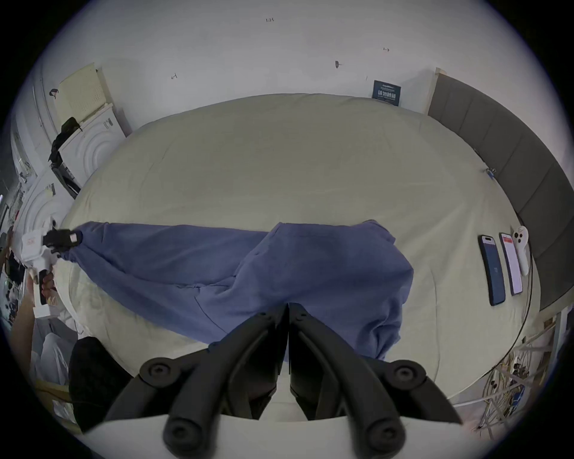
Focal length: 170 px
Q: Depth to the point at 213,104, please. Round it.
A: Maybe 77 centimetres.
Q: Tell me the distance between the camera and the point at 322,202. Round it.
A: 26 centimetres.
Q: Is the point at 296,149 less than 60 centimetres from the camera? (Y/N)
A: Y.
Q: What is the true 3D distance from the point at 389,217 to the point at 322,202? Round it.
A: Best guess: 11 centimetres.
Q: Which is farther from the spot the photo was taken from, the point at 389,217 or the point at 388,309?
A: My answer is the point at 389,217.
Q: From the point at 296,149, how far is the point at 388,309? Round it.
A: It's about 34 centimetres.
